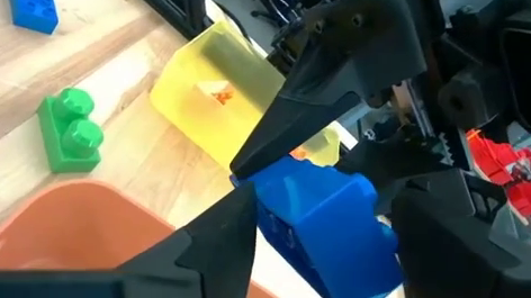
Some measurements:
Input: Let's figure out how wide the small green block at (72, 133) is.
(A) 9.0 cm
(B) 4.3 cm
(C) 6.2 cm
(D) 12.9 cm
Output: B
Input: Let me know the length of the small green block at (72, 133).
(A) 9.6 cm
(B) 6.6 cm
Output: B
Input: How far away from the viewer does the small green block at (72, 133) sit?
(A) 59.8 cm
(B) 12.7 cm
(C) 27.6 cm
(D) 5.8 cm
Output: C
Input: which is deeper the blue block at (34, 17) or the orange tray at (79, 228)
(A) the orange tray
(B) the blue block
Output: B
Input: what is distance between the small green block at (72, 133) and the orange tray at (79, 228)
(A) 1.8 cm
(B) 8.1 cm
(C) 3.8 cm
Output: B
